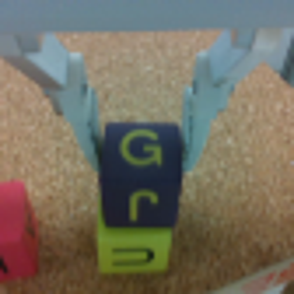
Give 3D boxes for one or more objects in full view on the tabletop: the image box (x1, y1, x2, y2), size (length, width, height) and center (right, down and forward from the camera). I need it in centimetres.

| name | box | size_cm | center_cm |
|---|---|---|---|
| yellow-green letter block | [98, 206, 172, 273] | [3.6, 1.5, 3.5] | [-0.7, 5.3, 18.5] |

